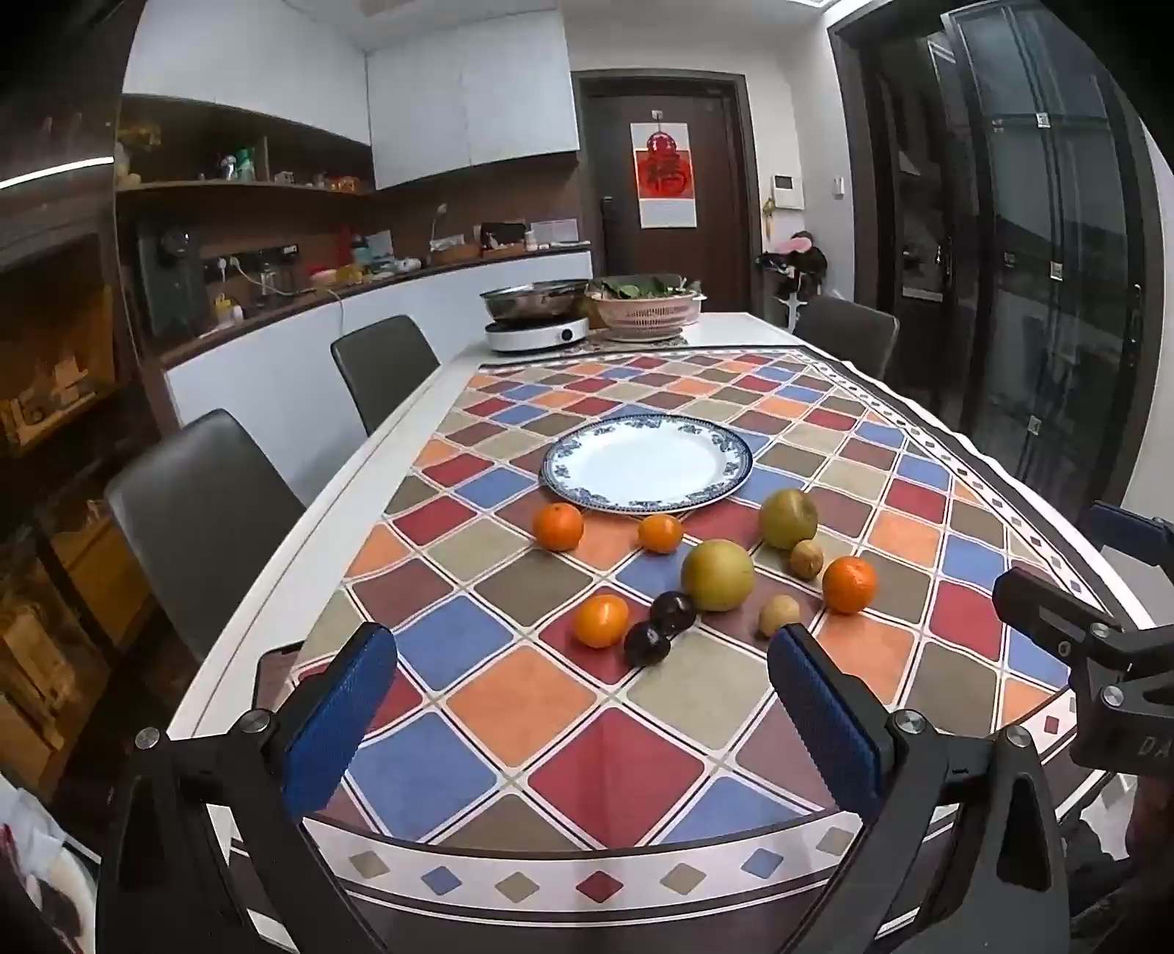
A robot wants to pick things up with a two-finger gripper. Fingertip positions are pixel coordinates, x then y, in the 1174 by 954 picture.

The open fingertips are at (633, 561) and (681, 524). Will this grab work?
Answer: Yes

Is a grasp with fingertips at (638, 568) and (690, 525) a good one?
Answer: Yes

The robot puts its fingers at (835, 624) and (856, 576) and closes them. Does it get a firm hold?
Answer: Yes

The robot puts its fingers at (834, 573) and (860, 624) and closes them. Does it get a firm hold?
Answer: Yes

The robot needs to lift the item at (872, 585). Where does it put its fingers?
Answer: [[806, 583], [883, 611]]

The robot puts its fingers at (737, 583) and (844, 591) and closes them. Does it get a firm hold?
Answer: No

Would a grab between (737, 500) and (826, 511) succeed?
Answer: No

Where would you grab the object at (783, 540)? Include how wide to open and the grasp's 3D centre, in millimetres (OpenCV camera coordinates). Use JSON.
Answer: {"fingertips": [[748, 542], [831, 534]], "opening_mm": 73, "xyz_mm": [161, 31, 321]}

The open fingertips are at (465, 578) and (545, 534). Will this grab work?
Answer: No

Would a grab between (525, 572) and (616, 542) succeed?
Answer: No

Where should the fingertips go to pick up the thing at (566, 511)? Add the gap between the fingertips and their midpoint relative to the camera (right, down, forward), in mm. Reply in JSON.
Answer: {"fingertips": [[520, 553], [599, 524]], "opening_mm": 70, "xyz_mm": [-17, 32, 366]}

